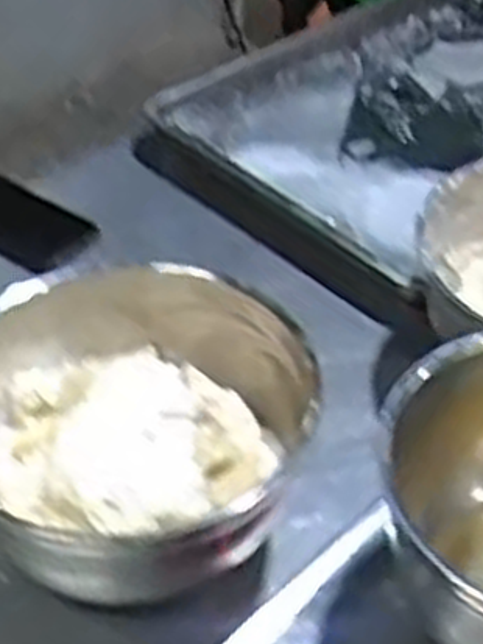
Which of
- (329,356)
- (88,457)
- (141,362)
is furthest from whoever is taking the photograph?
(329,356)

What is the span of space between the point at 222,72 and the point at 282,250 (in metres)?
0.228

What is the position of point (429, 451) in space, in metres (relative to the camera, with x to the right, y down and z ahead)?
(0.105, 0.072, 0.650)

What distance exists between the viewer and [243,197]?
1.085 m

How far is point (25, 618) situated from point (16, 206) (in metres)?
0.428

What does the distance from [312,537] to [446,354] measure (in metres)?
0.247

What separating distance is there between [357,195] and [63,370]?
1.129 feet

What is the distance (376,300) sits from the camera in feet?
3.385

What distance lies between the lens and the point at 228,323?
2.835ft

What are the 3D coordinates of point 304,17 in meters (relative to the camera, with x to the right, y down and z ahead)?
(0.079, -0.385, 1.451)

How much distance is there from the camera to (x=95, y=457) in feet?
2.509

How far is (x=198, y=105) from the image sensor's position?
3.784ft

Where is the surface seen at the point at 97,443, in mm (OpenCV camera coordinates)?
(-92, 78, 771)

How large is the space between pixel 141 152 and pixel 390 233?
0.935 ft

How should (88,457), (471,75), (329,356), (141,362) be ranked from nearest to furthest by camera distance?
(88,457) → (141,362) → (329,356) → (471,75)

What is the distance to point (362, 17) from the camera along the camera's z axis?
52.73 inches

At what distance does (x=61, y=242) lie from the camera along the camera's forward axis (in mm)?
1060

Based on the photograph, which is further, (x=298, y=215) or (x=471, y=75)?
(x=471, y=75)

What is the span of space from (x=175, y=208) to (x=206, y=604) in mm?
426

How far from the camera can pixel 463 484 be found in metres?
0.682

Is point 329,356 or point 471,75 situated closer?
point 329,356

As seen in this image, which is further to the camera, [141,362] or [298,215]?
[298,215]

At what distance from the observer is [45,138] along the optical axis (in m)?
2.426
